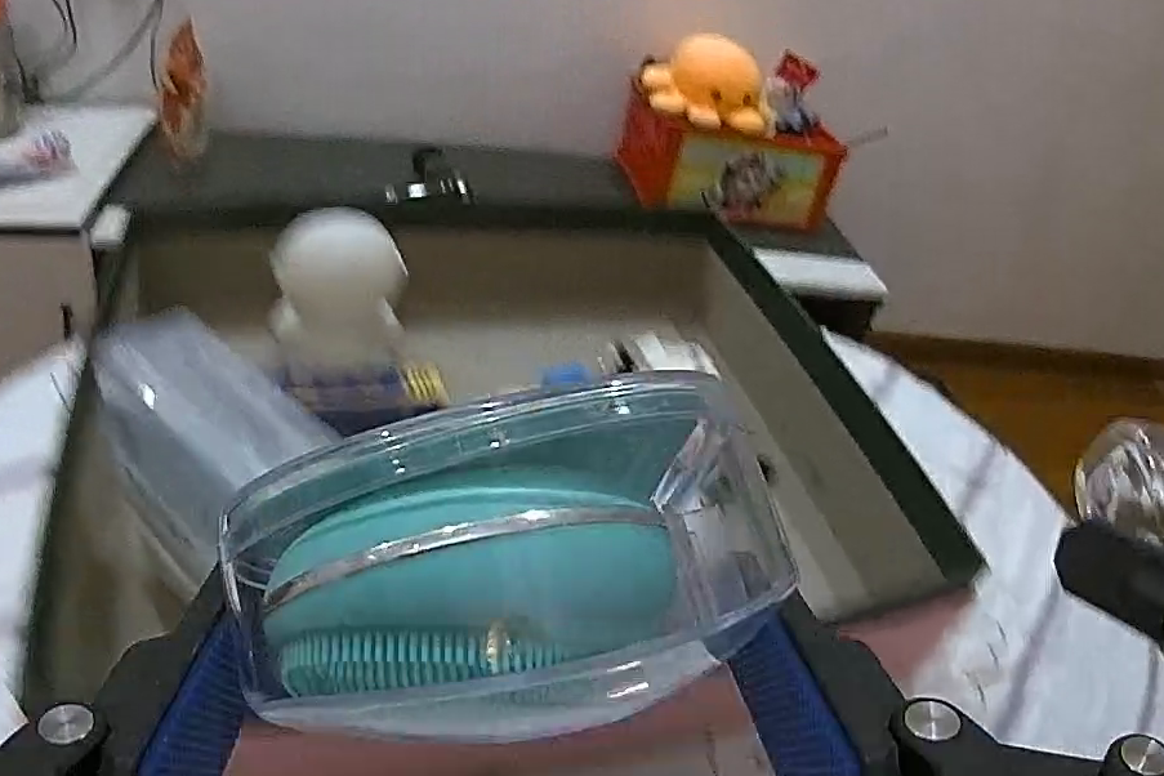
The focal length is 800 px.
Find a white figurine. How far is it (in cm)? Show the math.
Pixel: (340, 271)
Edges: (336, 367), (340, 207)
Size in pixels = sqrt((340 - 336)**2 + (367 - 207)**2) = 160 px
True size ~ 6.0 cm
Distance from the camera = focal length * true size / size in pixels = 800 * 6.0 / 160 = 30.0 cm
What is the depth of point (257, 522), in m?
0.10
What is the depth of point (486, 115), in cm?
129.4
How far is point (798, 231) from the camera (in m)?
1.24
